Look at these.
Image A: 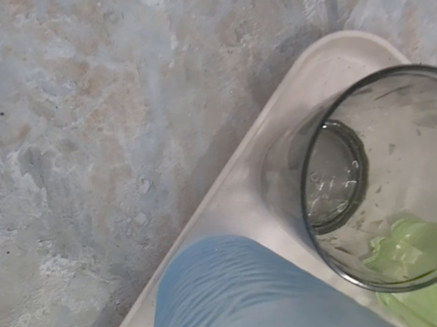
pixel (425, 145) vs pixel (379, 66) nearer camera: pixel (425, 145)
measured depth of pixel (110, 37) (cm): 21.7
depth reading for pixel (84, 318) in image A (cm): 21.2
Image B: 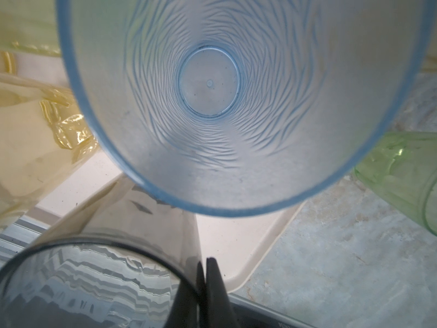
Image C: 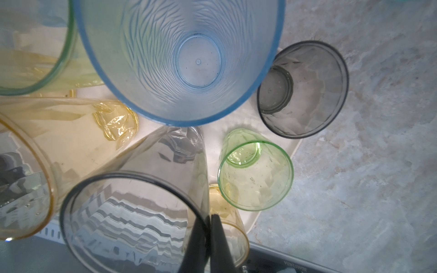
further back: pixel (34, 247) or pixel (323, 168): pixel (34, 247)
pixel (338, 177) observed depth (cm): 24.1
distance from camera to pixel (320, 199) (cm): 25.3
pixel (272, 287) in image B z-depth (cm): 27.0
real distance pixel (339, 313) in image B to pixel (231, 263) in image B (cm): 19.8
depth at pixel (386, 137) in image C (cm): 22.1
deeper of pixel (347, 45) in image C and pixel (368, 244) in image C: pixel (368, 244) in image C
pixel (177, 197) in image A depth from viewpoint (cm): 22.4
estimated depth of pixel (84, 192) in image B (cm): 19.3
